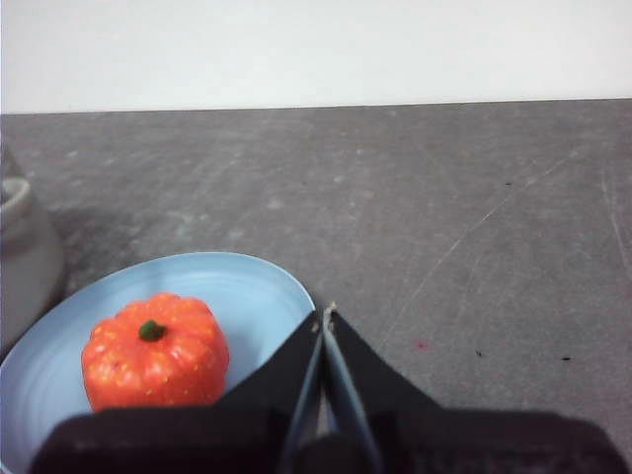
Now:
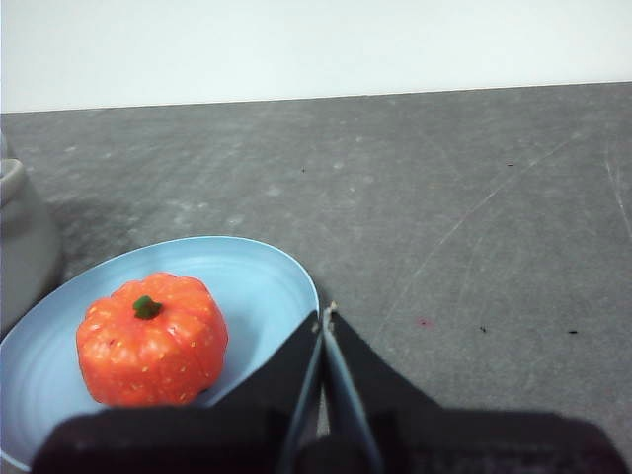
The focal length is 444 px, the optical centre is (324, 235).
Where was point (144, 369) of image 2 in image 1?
[148, 392]
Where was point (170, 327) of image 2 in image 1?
[174, 350]
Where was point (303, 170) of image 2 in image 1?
[304, 182]
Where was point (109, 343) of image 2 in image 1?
[114, 365]
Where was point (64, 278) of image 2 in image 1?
[67, 291]
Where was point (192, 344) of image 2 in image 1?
[195, 367]
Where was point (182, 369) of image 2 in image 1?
[184, 392]
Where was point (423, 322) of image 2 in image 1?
[420, 344]
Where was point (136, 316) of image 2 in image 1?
[141, 338]
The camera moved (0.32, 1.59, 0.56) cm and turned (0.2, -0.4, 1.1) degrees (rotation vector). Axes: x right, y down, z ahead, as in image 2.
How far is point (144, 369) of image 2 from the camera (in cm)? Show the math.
Same point in image 1: (148, 392)
Lens distortion: small
Corrected for the turn = (148, 392) rotated by (-0.2, 0.4, -1.1) degrees = (154, 397)
Parallax in y = 397 - 369 = 28 px
Pixels from centre = 397 - 235 = 162 px
Depth = (focal length × move down - pixels from centre × move ahead) / parallax = (444 × 1.59 - 162 × 0.56) / 28 = (705.96 - 90.72) / 28 = 615.24 / 28 = 22.0 cm
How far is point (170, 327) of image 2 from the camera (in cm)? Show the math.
Same point in image 1: (174, 350)
Lens distortion: small
Corrected for the turn = (174, 350) rotated by (-0.2, 0.4, -1.1) degrees = (180, 354)
Parallax in y = 354 - 327 = 27 px
Pixels from centre = 354 - 235 = 119 px
Depth = (focal length × move down - pixels from centre × move ahead) / parallax = (444 × 1.59 - 119 × 0.56) / 27 = (705.96 - 66.64) / 27 = 639.32 / 27 = 23.7 cm
